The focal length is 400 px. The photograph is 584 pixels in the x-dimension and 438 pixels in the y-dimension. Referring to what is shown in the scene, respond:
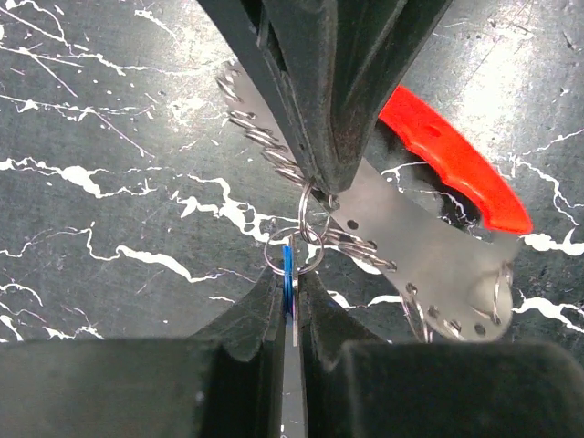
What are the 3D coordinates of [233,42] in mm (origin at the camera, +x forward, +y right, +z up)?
(96, -14, 43)

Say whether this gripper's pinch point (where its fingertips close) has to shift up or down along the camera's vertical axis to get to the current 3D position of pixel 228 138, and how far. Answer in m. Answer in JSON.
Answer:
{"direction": "up", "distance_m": 0.063}

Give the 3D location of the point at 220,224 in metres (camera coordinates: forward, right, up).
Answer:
(0.223, -0.040, -0.003)

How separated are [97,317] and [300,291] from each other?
186mm

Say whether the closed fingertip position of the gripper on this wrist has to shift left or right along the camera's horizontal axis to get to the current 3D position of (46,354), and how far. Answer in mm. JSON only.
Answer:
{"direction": "left", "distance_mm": 21}

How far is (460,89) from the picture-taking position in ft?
0.634

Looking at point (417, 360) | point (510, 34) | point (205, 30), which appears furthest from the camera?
point (205, 30)

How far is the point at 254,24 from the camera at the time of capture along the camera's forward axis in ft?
0.284

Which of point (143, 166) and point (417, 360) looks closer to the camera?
point (417, 360)

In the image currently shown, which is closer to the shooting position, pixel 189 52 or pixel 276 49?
pixel 276 49

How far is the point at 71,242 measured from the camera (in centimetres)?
24.1

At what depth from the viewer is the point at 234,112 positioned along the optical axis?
0.702 ft

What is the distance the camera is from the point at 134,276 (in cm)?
23.6

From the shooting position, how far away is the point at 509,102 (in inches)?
7.48

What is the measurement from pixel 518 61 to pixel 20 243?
300 millimetres

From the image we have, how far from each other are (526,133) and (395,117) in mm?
70

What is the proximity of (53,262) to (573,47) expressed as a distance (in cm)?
30.7

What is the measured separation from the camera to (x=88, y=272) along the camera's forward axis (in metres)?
0.241

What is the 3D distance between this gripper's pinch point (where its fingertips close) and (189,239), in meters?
0.098

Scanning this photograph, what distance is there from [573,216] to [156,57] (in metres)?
0.233

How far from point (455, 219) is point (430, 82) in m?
0.070

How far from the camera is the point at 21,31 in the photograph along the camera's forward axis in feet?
0.755

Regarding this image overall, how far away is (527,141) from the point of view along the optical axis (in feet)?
0.626

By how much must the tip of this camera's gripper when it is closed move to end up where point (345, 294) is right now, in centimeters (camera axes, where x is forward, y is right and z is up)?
(6.6, 2.9, -2.2)

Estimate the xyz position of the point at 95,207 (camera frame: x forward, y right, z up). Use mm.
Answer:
(235, -117, 7)

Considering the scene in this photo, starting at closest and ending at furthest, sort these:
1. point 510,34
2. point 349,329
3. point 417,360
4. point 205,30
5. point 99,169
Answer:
point 417,360, point 349,329, point 510,34, point 205,30, point 99,169

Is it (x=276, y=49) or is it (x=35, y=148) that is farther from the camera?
(x=35, y=148)
